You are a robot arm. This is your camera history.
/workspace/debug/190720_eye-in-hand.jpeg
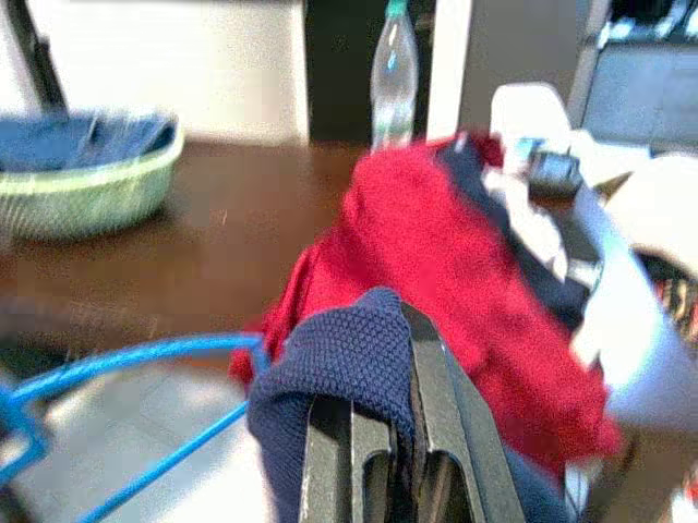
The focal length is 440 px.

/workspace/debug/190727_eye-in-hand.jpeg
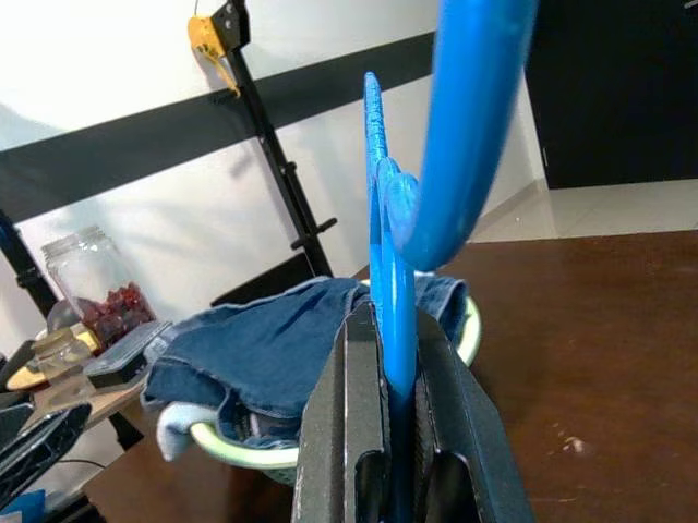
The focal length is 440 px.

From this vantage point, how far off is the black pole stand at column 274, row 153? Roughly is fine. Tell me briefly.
Looks like 1.52m.
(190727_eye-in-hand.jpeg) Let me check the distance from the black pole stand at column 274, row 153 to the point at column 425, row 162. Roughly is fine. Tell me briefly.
Around 1.53m, point to point.
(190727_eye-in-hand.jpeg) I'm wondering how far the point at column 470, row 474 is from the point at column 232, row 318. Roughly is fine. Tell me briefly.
Looks like 0.47m.
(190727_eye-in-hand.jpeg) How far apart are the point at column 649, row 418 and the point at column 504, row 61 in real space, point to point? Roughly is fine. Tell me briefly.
They're about 0.39m apart.
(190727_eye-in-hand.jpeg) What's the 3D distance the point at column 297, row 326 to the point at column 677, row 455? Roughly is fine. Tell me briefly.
approx 0.33m
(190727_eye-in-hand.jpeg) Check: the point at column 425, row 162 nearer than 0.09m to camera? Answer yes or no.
yes
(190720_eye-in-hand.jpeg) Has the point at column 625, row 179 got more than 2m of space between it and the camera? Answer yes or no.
no
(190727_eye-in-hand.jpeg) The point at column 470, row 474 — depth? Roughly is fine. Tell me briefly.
That's 0.06m.
